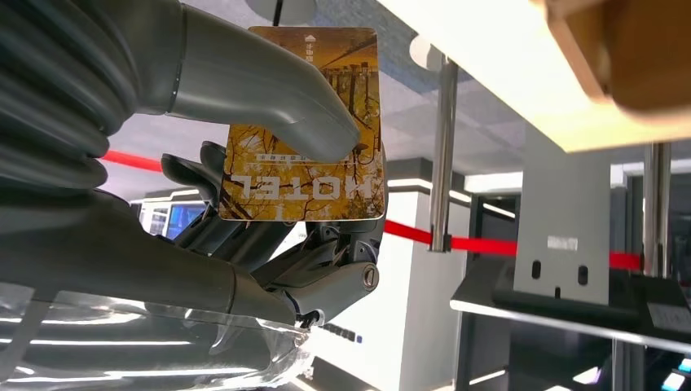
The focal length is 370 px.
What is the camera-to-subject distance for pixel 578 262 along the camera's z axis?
828mm

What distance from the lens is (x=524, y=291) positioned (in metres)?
0.875

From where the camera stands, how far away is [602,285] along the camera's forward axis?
0.789 meters

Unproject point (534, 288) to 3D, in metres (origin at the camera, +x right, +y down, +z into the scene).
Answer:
(0.452, 0.225, 0.864)

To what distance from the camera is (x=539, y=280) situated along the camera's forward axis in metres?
0.864

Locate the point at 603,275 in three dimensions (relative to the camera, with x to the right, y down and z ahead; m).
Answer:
(0.569, 0.179, 0.794)

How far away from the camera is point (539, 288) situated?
2.816 feet

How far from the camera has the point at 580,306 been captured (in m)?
0.795

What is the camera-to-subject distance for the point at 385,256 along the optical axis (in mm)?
2403

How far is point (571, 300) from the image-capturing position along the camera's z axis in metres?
0.810

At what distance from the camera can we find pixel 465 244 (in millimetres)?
1237
